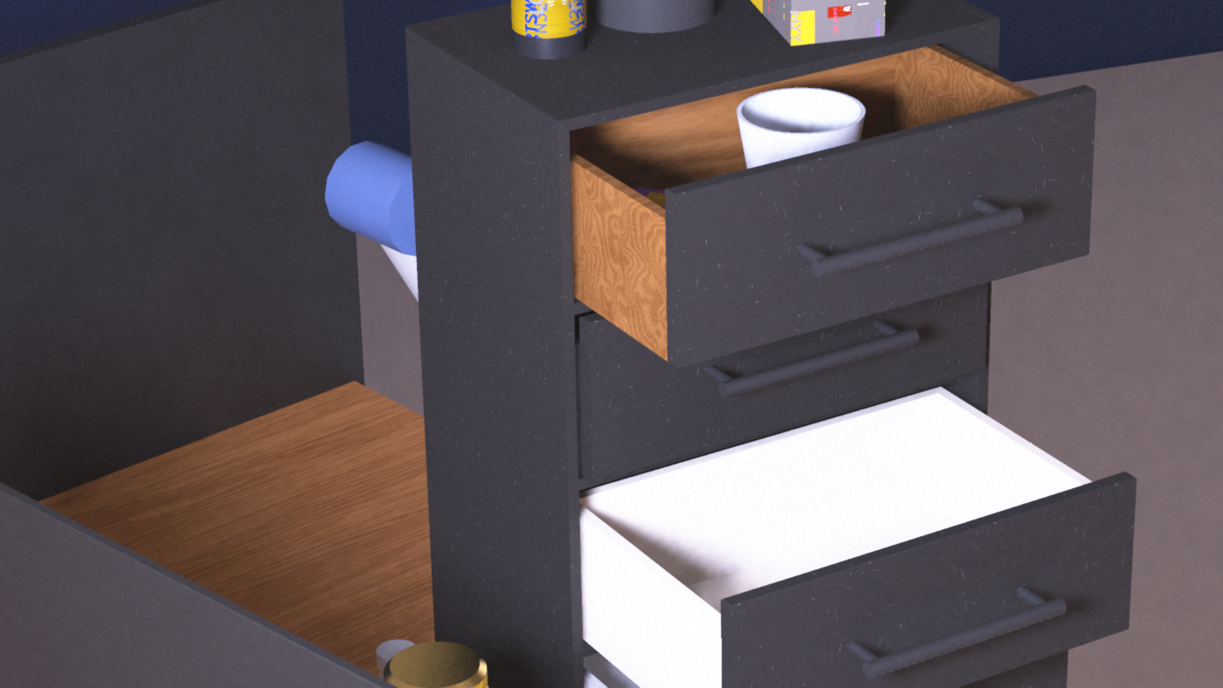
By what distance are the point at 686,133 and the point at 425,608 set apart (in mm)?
726

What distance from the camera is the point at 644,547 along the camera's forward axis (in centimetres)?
233.1

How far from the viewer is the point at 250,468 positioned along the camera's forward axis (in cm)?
312.7

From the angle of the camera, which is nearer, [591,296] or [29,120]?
[591,296]

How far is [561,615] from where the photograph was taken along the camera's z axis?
229.5cm

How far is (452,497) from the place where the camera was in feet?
7.897

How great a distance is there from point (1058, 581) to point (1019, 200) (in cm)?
26.1

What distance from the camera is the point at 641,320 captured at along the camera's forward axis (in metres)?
2.122

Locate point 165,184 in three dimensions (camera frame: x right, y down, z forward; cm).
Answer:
(-40.6, -14.5, 306.0)

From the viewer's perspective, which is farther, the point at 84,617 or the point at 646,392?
the point at 646,392

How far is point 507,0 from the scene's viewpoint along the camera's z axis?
19.322ft

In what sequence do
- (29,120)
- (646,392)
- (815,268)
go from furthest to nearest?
1. (29,120)
2. (646,392)
3. (815,268)

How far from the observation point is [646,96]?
2164mm

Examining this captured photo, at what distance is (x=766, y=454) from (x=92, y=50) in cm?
89.2

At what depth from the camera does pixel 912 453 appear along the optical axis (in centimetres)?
242.9

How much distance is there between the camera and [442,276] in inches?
91.82

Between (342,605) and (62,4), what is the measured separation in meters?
2.923

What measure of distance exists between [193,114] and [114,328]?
0.209 m

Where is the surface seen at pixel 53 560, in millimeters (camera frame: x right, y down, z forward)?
(-347, 134, 2092)

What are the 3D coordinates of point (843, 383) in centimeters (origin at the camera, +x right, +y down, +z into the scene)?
(16.0, 2.7, 231.5)

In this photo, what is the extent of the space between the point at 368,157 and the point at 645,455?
0.574 m

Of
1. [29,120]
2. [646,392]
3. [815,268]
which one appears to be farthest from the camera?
[29,120]

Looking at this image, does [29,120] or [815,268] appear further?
[29,120]
